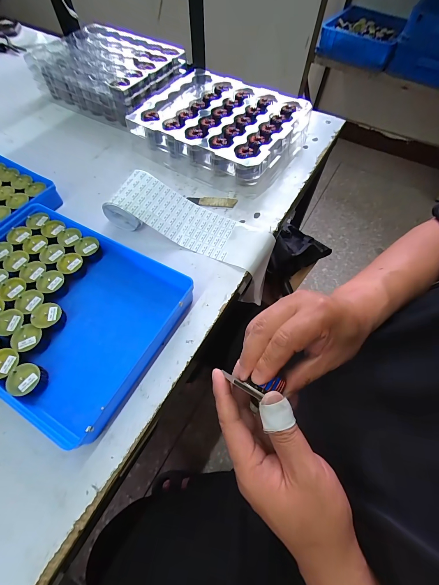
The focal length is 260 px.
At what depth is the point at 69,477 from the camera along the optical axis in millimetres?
273

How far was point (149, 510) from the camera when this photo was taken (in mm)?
467

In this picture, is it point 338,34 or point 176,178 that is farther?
point 338,34

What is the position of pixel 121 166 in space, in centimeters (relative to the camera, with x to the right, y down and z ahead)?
(-20.4, -26.2, 53.3)

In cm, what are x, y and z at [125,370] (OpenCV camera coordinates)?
(-12.0, 10.0, 32.8)

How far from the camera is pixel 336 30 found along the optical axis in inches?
44.18

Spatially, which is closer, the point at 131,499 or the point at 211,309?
the point at 211,309

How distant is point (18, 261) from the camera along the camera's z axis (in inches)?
14.70

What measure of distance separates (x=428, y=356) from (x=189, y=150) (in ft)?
1.578

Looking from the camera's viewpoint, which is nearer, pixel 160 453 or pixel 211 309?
pixel 211 309

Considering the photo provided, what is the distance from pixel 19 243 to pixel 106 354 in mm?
228

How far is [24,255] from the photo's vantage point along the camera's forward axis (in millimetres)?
379

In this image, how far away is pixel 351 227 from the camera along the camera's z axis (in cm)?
143.0

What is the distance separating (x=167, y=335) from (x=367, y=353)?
0.785ft

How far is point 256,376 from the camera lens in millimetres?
228

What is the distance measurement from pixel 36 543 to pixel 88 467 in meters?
0.071

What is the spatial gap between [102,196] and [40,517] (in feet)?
1.554

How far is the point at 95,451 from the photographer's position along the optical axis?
0.282m

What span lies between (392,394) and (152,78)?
74.1 centimetres

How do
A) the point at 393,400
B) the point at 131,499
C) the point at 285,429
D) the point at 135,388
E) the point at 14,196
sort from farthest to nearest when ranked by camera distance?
the point at 131,499 → the point at 14,196 → the point at 135,388 → the point at 393,400 → the point at 285,429

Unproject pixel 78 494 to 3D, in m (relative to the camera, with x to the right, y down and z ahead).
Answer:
(-0.146, 0.209, 0.265)

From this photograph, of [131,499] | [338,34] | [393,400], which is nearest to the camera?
[393,400]

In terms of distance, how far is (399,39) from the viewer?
1.089 m
